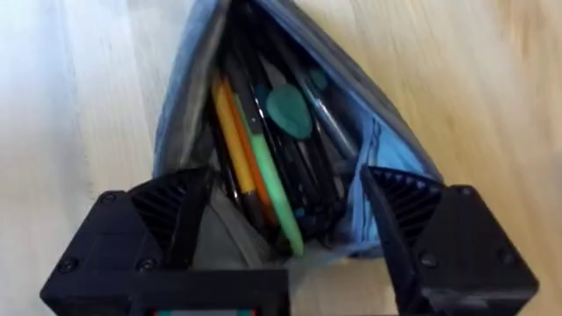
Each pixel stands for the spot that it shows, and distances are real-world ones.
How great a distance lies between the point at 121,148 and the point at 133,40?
0.284 ft

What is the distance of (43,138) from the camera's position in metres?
0.23

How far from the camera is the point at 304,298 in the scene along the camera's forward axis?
0.762 ft

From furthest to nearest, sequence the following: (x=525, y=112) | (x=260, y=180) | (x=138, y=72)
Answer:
(x=525, y=112)
(x=138, y=72)
(x=260, y=180)

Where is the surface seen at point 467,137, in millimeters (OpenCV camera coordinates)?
(152, -13, 266)

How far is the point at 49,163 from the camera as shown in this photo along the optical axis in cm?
23.2

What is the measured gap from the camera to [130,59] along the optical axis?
0.819 ft

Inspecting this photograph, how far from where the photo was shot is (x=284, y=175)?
0.23 metres

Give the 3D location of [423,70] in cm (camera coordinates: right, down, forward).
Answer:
(11.8, -7.1, 27.3)

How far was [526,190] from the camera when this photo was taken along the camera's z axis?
0.26 metres

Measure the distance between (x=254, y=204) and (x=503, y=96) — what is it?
232 millimetres

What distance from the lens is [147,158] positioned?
0.784ft

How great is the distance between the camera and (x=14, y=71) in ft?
0.78

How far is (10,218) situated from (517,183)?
385 mm

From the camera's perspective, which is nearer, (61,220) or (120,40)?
(61,220)

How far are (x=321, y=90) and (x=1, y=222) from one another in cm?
24.3

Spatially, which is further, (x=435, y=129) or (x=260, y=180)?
(x=435, y=129)

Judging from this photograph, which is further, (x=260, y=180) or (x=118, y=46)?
(x=118, y=46)

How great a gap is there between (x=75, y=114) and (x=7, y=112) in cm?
4.7

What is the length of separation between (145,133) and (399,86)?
0.680 feet

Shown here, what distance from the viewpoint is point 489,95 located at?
27.5cm

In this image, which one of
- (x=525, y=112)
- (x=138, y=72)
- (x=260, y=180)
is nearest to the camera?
(x=260, y=180)

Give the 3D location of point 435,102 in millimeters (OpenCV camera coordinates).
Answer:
(127, -43, 269)
